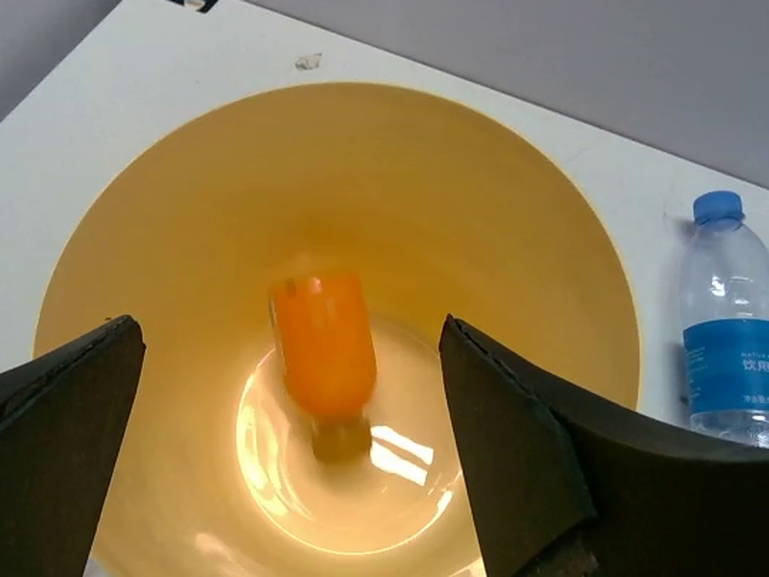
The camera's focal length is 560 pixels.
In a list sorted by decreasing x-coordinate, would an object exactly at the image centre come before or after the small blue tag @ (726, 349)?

after

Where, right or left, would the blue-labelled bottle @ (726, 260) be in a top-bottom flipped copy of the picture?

right

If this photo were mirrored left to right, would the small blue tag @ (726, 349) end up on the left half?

yes

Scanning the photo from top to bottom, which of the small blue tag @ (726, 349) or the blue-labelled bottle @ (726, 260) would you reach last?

the small blue tag

